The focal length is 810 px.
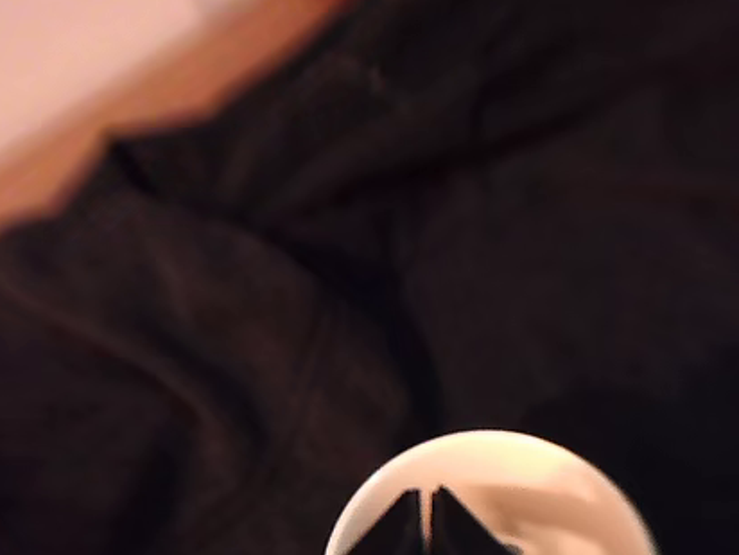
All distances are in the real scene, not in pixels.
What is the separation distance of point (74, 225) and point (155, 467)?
0.442ft

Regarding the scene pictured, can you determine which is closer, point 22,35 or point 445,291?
point 445,291

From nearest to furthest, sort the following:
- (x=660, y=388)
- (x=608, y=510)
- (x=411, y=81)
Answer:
(x=608, y=510), (x=660, y=388), (x=411, y=81)

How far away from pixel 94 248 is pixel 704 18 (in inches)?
12.63

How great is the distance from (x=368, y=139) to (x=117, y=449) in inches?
7.44

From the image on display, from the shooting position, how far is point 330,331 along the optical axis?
1.055 feet

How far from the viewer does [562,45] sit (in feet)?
1.408

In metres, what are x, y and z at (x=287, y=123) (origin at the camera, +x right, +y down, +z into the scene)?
(-0.041, -0.078, 0.420)

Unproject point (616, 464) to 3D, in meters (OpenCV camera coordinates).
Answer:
(0.088, 0.067, 0.287)

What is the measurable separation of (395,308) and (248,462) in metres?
0.094

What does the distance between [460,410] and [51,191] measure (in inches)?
10.69

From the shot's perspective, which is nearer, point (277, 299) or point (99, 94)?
point (277, 299)

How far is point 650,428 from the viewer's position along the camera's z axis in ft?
0.967

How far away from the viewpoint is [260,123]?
1.410 feet

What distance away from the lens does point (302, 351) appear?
0.318 metres

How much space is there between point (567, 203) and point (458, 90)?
0.279ft

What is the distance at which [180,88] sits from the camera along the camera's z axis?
502mm

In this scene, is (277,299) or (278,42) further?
(278,42)

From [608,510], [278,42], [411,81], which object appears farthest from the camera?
[278,42]

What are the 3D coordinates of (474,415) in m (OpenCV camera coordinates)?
(0.040, 0.053, 0.310)

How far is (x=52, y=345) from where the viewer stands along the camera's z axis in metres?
0.335

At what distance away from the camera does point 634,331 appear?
0.324m

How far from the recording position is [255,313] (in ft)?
1.054
